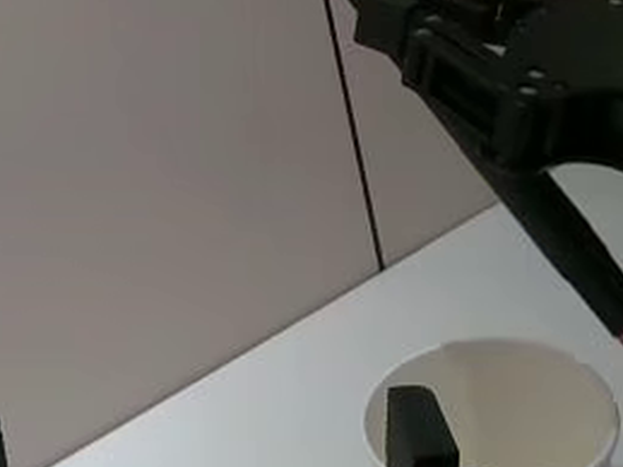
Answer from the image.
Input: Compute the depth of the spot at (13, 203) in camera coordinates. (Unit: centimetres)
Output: 47.9
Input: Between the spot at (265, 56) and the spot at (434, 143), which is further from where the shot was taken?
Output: spot at (434, 143)
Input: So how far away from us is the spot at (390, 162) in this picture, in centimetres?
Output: 63.7
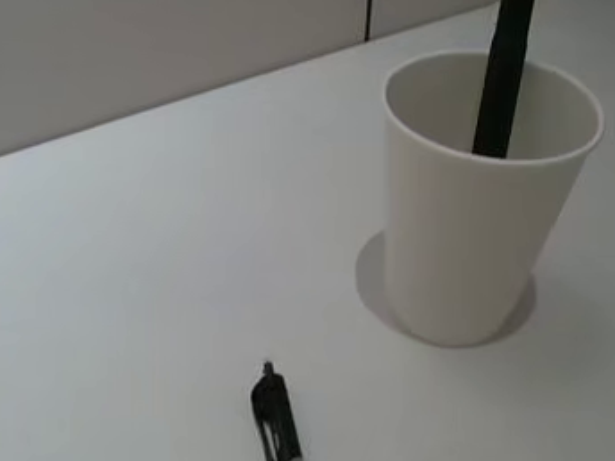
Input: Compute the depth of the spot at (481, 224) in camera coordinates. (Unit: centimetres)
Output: 29.8
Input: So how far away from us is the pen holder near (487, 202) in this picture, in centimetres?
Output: 28.8
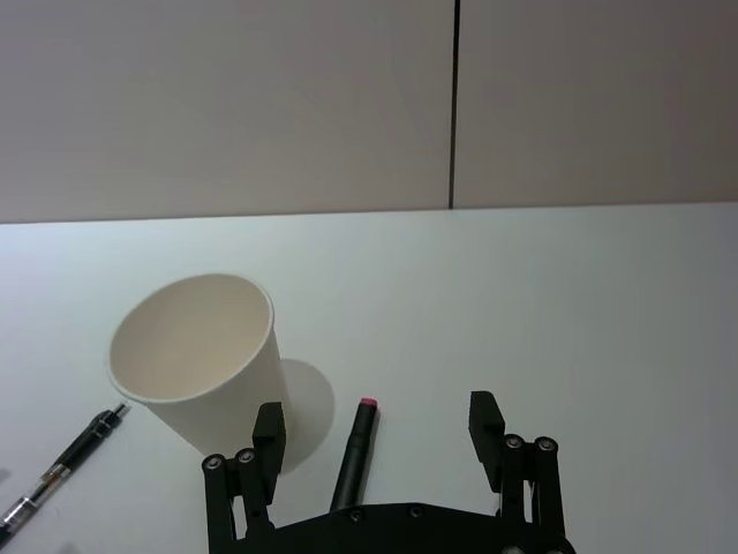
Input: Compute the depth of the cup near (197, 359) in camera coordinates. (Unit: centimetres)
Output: 30.3
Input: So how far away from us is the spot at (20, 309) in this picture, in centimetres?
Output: 45.3
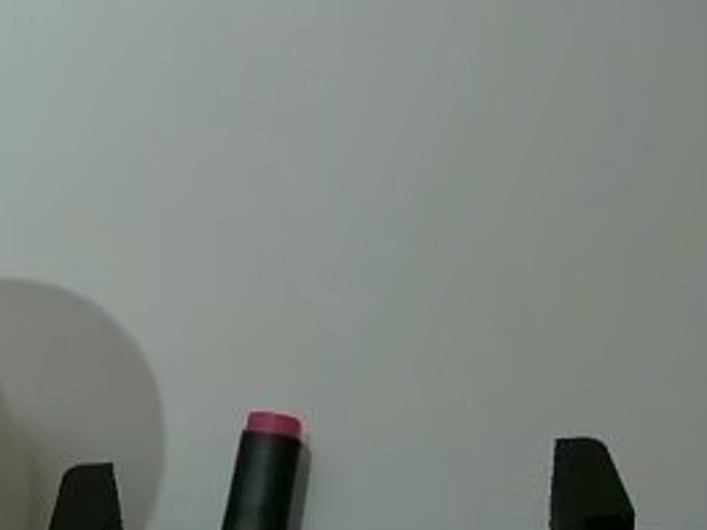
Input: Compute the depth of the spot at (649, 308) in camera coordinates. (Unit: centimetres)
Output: 27.8
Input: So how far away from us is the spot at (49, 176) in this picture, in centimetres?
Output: 29.4
